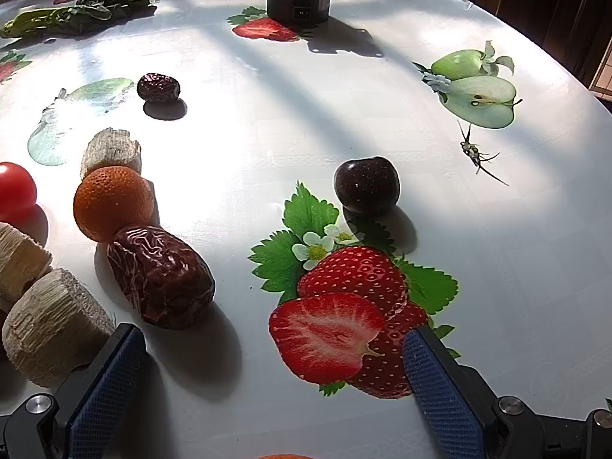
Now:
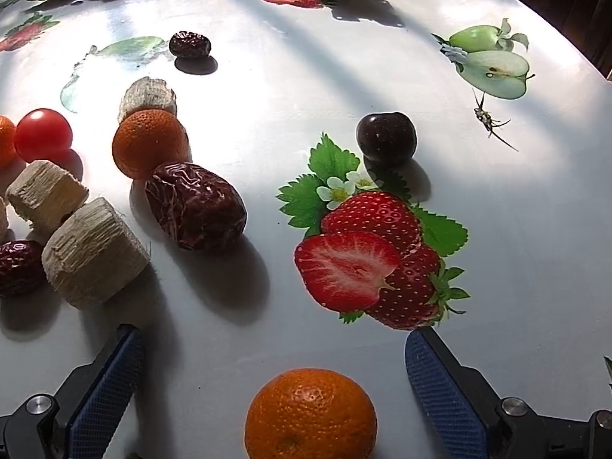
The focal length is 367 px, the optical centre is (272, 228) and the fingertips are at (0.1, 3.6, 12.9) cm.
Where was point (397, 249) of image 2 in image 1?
[381, 310]
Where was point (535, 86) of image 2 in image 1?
[523, 111]
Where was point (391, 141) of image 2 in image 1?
[372, 190]
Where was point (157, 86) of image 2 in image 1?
[119, 138]
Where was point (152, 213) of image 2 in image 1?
[116, 280]
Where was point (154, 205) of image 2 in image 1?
[117, 272]
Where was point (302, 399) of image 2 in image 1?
out of view
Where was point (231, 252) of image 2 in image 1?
[199, 323]
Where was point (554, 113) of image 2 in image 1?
[544, 139]
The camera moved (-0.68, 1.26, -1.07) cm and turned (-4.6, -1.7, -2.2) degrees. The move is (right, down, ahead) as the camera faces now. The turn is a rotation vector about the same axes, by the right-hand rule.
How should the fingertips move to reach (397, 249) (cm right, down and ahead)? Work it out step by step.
Same point in image 1: (381, 310)
Lens distortion: too large to triangulate
Depth by eye: about 13.7 cm
Right of the camera: about 4.9 cm
Down from the camera: about 0.8 cm
From the fingertips = (right, down, depth) - fingertips = (4.9, 0.8, 13.7) - (0.1, 3.6, 12.9) = (4.8, -2.8, 0.8) cm
Between the fingers? no
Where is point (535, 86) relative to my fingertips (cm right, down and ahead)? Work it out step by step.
Same point in image 1: (523, 111)
Lens distortion: too large to triangulate
Depth by eye: about 18.9 cm
Right of the camera: about 18.0 cm
Down from the camera: about -9.7 cm
From the fingertips = (right, down, depth) - fingertips = (18.0, -9.7, 18.9) - (0.1, 3.6, 12.9) = (17.9, -13.3, 6.0) cm
Between the fingers? no
